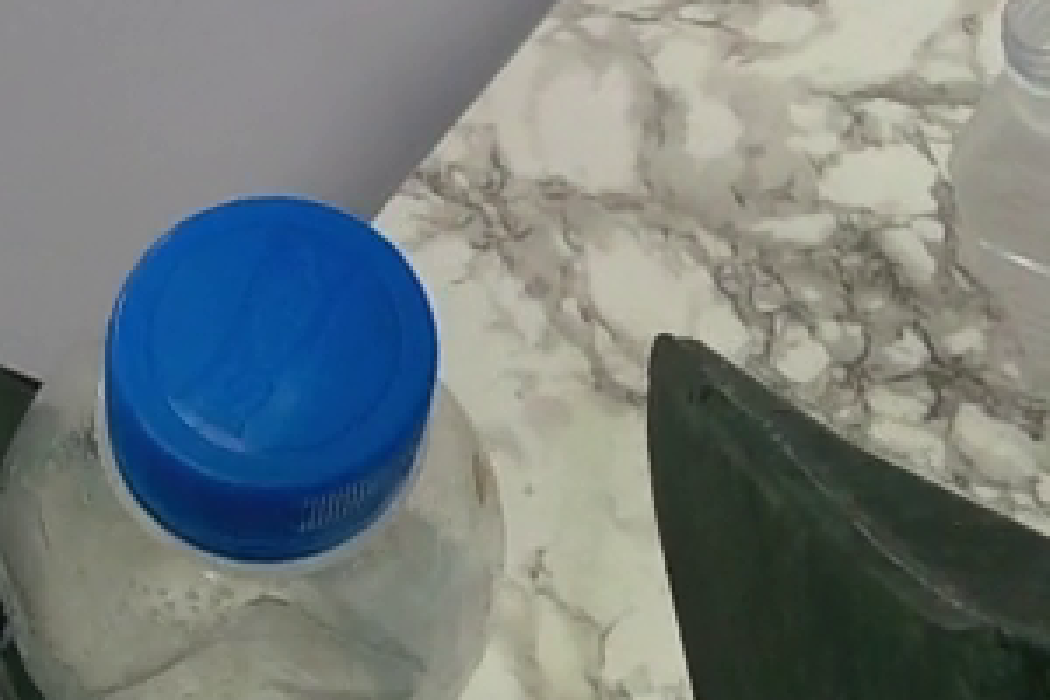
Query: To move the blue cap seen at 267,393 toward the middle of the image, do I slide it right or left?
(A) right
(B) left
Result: A
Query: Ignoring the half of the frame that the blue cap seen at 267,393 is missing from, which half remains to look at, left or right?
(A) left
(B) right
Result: A
